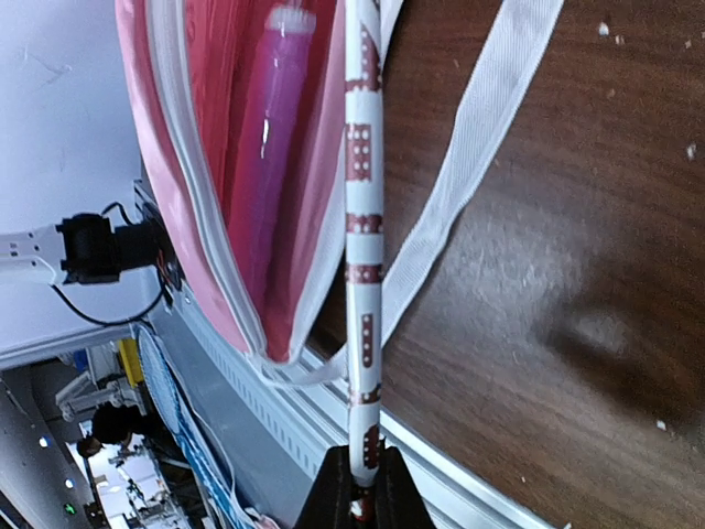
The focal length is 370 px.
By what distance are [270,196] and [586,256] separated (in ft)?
0.434

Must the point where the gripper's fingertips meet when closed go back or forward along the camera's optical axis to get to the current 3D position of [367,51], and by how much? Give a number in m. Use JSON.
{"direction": "back", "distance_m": 0.033}

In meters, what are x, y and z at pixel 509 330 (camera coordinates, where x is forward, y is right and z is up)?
(0.128, 0.056, -0.025)

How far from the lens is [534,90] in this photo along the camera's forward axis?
0.103 metres

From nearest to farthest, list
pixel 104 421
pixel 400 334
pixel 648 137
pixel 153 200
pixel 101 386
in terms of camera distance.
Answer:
pixel 648 137 < pixel 400 334 < pixel 153 200 < pixel 101 386 < pixel 104 421

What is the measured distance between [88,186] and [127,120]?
0.137 metres

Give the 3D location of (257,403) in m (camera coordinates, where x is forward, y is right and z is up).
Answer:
(0.319, -0.092, -0.130)

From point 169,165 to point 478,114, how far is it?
10.9 centimetres

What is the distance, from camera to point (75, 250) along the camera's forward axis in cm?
35.6

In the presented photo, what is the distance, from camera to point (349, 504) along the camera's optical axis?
69mm

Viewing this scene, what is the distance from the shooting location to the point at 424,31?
12.7 cm

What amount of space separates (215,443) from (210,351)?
0.675 ft

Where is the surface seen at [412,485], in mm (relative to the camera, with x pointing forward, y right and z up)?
(71, 12, -48)

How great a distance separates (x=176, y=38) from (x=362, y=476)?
5.43 inches

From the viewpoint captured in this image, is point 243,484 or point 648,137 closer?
point 648,137

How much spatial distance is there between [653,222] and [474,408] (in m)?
0.103

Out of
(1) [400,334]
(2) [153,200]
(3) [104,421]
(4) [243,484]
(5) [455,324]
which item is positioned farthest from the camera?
(3) [104,421]

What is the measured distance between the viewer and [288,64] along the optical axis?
0.136m

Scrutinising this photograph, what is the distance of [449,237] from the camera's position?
14.1 cm

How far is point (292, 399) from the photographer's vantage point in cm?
26.7

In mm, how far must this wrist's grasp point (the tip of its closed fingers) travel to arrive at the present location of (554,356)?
74

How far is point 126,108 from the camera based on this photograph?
20.83 inches

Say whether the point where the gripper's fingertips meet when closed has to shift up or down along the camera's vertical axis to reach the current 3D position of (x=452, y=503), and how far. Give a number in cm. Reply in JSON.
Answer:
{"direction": "down", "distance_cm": 7.1}

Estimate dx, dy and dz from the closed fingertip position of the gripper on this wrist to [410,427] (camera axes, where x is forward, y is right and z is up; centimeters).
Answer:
(8.6, 2.5, -3.0)

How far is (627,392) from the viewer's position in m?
0.096
